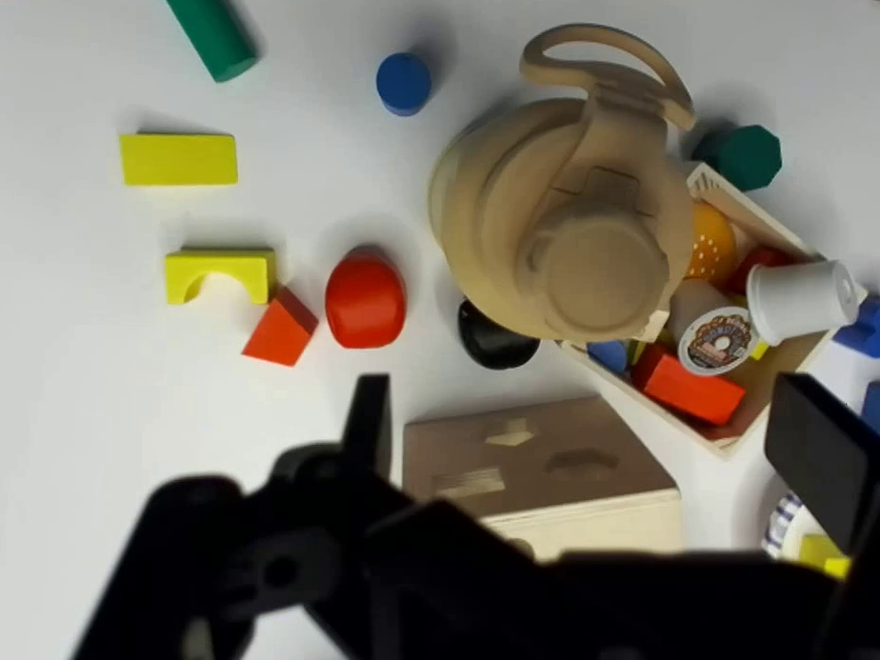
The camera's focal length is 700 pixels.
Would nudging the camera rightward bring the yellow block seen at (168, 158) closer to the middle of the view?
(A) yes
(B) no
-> B
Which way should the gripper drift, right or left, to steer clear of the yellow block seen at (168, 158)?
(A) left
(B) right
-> B
